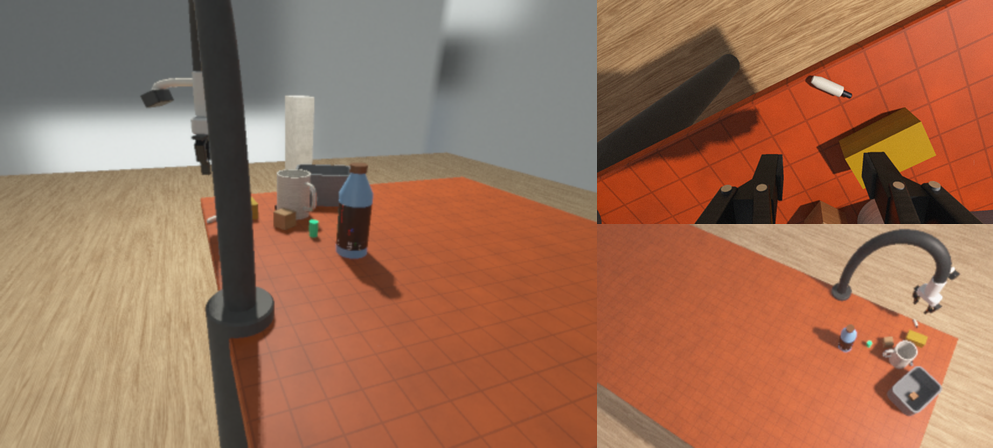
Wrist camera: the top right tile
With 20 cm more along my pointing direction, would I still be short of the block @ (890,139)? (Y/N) N
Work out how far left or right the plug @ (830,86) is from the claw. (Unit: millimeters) right 16 mm
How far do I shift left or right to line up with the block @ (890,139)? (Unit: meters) right 0.070 m
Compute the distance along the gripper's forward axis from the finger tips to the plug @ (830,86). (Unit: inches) roughly 4.3 in
